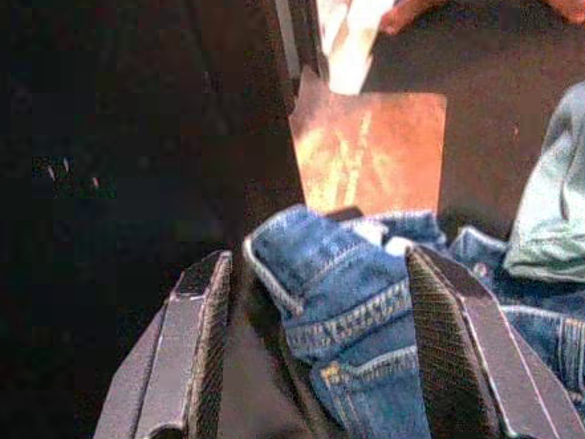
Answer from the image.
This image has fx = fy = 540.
Question: The surface at (311, 150) is how far from the surface at (498, 369)?
A) 1068 mm
B) 1778 mm
Answer: A)

Question: Kindly provide the distance between the surface at (399, 121) and the surface at (418, 178).
A) 88 mm
B) 160 mm
C) 49 mm
Answer: B)

Question: what is distance of the surface at (311, 150) to the camera
A) 618 mm
B) 2074 mm
C) 3800 mm
D) 1132 mm
Answer: D)

Question: please estimate depth for the surface at (498, 369)
A) 76 mm
B) 45 mm
Answer: A)

Question: between the surface at (418, 178) and the surface at (491, 356) which is further from camera
A) the surface at (418, 178)
B) the surface at (491, 356)
Answer: A)

Question: Report the point-to-point distance between the surface at (307, 403) and the surface at (406, 112).
A) 482 mm
B) 947 mm
Answer: B)

Question: Compared with the surface at (406, 112), is the surface at (307, 403) farther from the camera?
A) Yes
B) No
Answer: B)

Question: Depth estimate for the surface at (399, 121), please.
A) 1149 mm
B) 1671 mm
Answer: A)

